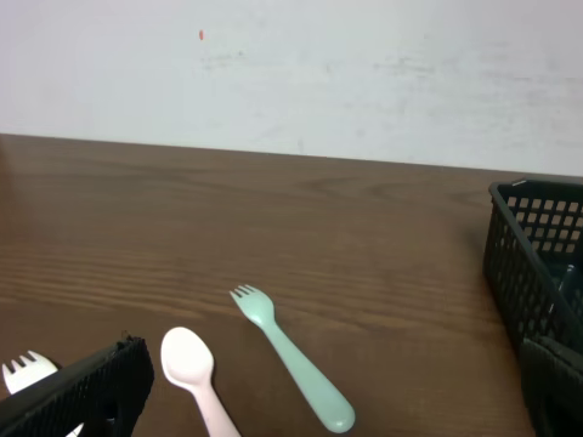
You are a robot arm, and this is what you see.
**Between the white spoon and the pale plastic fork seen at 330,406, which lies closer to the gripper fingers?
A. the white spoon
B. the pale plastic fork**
B

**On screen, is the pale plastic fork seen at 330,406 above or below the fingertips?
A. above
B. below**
B

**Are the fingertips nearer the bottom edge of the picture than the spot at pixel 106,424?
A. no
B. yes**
A

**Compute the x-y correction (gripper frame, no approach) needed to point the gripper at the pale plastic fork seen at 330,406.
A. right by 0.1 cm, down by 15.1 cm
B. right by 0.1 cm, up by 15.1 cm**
A

